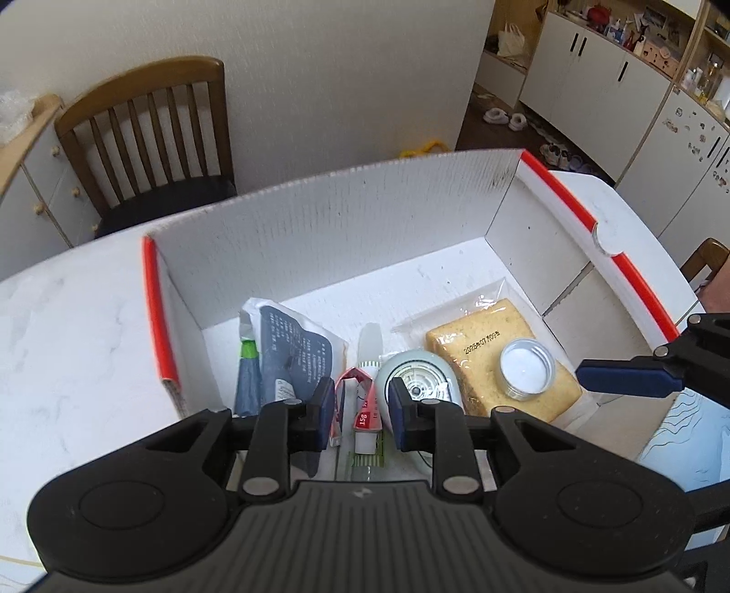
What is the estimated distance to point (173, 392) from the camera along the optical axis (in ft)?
0.396

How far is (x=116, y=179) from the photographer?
0.709 meters

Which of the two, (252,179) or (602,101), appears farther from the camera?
(602,101)

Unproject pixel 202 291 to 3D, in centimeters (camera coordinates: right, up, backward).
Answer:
(-10.5, 0.8, -20.8)

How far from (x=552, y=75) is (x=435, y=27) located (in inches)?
62.56

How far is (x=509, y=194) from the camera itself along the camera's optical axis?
27.0 centimetres

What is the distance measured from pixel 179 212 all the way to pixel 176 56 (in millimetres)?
421

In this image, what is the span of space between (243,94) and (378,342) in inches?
34.28

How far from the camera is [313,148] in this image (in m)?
1.031

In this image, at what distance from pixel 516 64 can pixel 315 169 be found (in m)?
2.120

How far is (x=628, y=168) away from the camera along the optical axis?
1458 mm

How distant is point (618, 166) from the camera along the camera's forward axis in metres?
1.534

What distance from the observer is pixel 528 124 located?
6.950 feet

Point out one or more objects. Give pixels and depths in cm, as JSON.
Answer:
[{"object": "brown wooden chair", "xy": [150, 137], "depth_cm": 69.9}, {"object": "dark blue printed pouch", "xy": [292, 351], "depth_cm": 18.2}, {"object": "green-capped blue tube", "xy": [247, 369], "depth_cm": 17.8}]

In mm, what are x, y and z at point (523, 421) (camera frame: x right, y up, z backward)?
(46, -33, -85)

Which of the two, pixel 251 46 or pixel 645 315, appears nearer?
pixel 645 315

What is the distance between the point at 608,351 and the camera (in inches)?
8.48

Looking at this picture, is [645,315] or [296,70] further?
[296,70]
